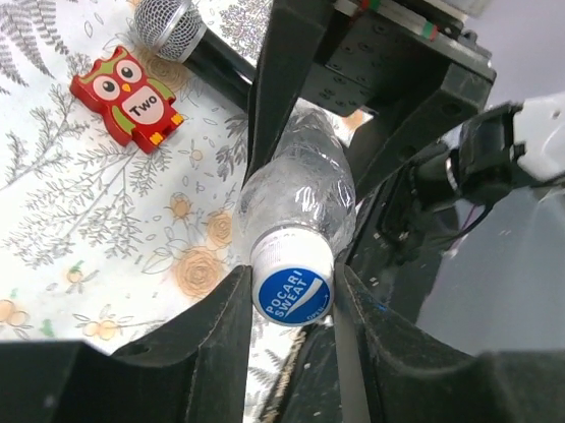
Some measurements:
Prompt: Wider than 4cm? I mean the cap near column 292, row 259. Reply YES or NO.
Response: NO

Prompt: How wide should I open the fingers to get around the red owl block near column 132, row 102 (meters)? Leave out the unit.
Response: 0.049

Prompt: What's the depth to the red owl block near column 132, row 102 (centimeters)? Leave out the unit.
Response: 28.8

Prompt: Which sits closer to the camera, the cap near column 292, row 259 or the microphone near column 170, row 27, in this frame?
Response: cap

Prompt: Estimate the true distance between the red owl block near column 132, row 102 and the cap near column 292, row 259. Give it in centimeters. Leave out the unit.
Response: 22.0

